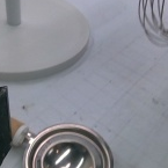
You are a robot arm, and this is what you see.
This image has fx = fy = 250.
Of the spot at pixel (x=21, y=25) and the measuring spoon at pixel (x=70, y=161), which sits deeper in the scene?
The spot at pixel (x=21, y=25) is more distant.
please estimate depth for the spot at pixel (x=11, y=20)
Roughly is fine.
Close to 33 cm.
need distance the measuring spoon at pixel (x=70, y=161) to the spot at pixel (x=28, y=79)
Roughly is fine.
It comes to 12 cm.
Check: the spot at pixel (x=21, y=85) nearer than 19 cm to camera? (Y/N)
N
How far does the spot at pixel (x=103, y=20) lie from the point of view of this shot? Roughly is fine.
Looks like 40 cm.
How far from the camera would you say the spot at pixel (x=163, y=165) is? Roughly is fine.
Close to 23 cm.
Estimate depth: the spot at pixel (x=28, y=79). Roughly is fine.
28 cm or so.
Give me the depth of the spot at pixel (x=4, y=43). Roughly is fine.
Around 31 cm.
